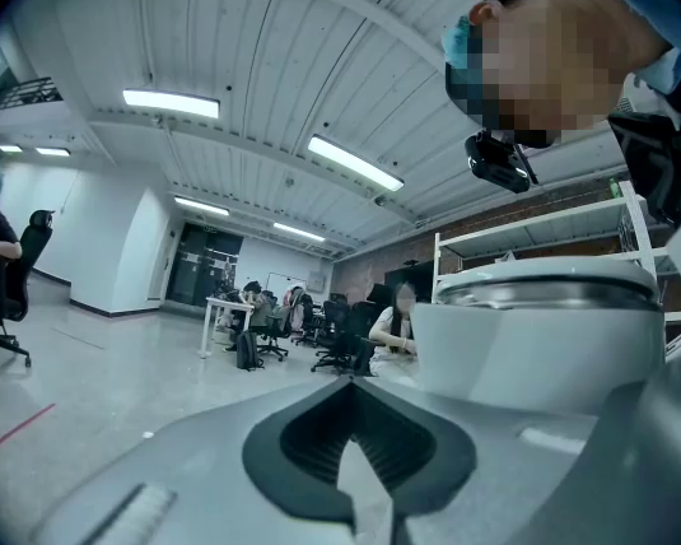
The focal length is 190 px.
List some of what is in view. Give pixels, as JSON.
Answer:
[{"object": "kettle", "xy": [536, 338]}]

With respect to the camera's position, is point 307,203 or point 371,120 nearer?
point 371,120

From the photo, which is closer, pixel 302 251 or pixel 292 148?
pixel 292 148

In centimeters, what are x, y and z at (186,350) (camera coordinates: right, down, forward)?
(-202.4, 99.3, 202.4)

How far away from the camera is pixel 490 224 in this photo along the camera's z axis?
6.948ft

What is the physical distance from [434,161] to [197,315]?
5.92 meters

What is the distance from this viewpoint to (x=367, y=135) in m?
1.97

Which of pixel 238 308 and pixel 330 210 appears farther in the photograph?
pixel 330 210

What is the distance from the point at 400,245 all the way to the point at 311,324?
8.809 feet

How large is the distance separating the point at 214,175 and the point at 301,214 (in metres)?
1.94

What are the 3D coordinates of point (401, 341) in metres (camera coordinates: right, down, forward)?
(0.406, 0.463, 1.191)

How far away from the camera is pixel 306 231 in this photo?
444.5 cm

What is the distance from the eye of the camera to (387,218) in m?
3.76

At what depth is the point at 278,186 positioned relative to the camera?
3278 millimetres

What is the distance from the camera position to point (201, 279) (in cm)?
441.7

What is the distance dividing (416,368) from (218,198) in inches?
185.08

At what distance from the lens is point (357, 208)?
3.60m

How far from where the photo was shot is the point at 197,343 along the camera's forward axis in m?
2.46
